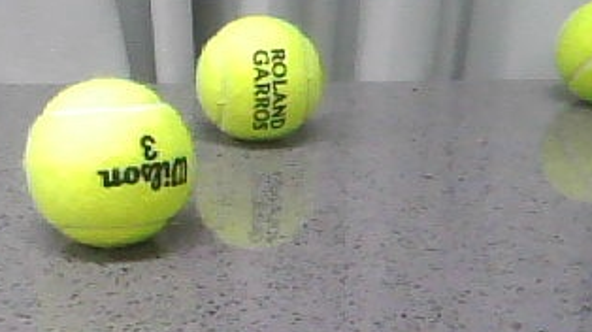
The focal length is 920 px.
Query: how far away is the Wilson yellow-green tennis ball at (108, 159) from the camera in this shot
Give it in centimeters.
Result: approximately 34.6cm
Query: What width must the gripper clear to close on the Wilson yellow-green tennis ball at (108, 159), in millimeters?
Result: approximately 66mm
